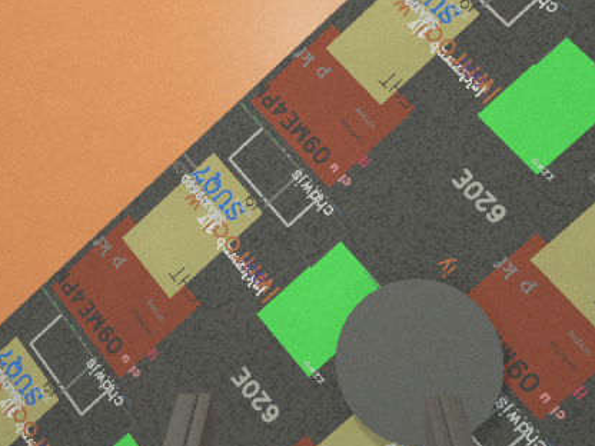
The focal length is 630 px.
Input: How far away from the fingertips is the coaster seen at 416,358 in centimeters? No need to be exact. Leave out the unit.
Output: 25
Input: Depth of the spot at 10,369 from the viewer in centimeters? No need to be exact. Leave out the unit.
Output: 39
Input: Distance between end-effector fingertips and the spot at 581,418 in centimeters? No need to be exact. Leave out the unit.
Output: 27
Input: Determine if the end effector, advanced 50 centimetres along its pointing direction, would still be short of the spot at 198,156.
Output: no
